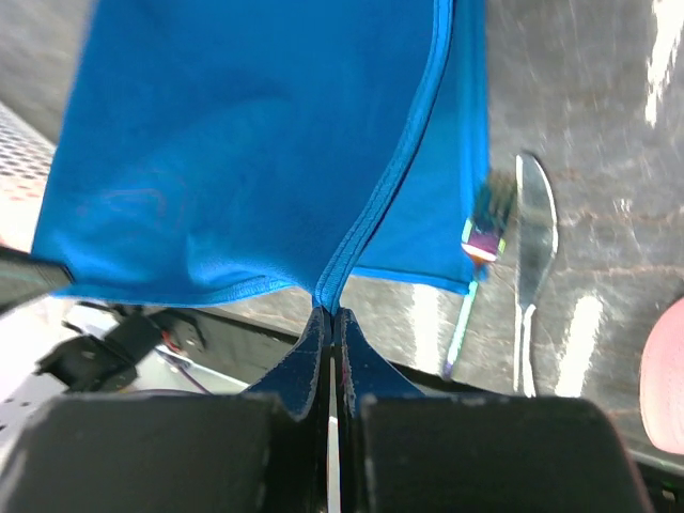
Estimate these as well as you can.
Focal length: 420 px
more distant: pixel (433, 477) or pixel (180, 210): pixel (180, 210)
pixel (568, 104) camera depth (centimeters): 22
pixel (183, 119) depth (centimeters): 24
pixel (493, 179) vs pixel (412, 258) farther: pixel (412, 258)
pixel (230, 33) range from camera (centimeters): 24
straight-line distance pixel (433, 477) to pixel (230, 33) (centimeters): 27
